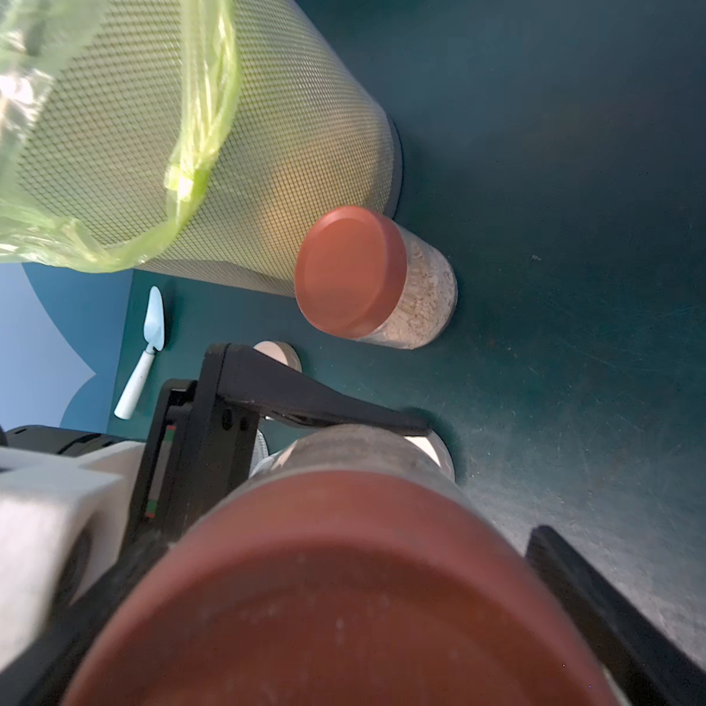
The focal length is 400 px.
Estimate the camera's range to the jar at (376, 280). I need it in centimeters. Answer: 24 cm
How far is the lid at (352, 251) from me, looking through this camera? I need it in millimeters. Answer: 255 mm
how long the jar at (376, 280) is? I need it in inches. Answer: 5 in
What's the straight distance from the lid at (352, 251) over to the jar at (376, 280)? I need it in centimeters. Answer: 3 cm
